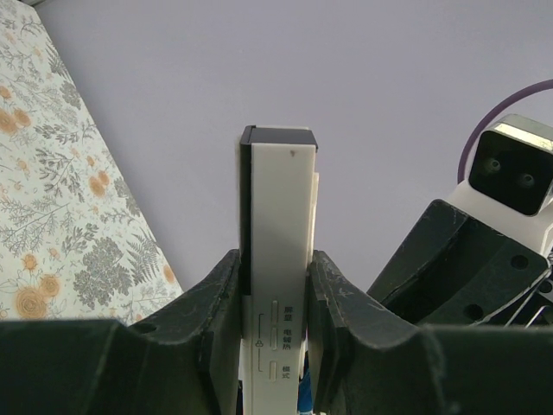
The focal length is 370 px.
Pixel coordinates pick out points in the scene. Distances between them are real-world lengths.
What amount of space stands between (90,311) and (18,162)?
0.760 ft

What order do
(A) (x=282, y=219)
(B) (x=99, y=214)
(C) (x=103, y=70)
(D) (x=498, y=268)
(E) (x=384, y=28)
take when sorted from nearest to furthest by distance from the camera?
(A) (x=282, y=219)
(D) (x=498, y=268)
(B) (x=99, y=214)
(E) (x=384, y=28)
(C) (x=103, y=70)

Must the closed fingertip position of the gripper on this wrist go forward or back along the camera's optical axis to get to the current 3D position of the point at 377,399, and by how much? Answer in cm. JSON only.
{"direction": "back", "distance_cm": 9.7}

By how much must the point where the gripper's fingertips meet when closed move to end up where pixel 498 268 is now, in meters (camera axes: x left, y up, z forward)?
(-0.105, -0.009, 0.025)

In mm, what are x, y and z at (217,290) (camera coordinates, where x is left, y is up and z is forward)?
(15, -22, 98)

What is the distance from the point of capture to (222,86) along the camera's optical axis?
30.09 inches

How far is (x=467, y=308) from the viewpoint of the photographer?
16.9 cm

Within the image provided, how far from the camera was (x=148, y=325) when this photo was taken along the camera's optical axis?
74 millimetres

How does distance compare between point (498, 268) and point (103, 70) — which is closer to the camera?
point (498, 268)

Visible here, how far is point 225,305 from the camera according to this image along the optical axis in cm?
9.0

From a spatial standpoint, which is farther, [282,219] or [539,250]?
[539,250]

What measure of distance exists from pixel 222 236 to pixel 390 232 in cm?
37.0

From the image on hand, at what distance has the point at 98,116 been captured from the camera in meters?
0.788

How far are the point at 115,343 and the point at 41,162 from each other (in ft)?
2.079

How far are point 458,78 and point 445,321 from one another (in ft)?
2.309

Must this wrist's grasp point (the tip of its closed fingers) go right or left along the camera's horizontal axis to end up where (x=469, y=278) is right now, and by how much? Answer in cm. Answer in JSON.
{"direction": "right", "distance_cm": 9.6}

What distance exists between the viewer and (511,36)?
70.6 centimetres

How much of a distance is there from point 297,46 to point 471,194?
61.7cm

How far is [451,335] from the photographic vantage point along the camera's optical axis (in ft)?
0.108

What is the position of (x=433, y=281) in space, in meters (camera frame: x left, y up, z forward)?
(-0.082, -0.039, 0.191)

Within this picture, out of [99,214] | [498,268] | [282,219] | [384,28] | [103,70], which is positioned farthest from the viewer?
[103,70]

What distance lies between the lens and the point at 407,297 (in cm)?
18.4

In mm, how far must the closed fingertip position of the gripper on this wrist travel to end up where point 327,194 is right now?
661

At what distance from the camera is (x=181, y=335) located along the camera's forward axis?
6.7 cm

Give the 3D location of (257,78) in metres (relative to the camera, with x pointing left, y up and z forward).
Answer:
(0.037, 0.262, 0.757)

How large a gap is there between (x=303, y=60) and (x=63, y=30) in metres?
0.488
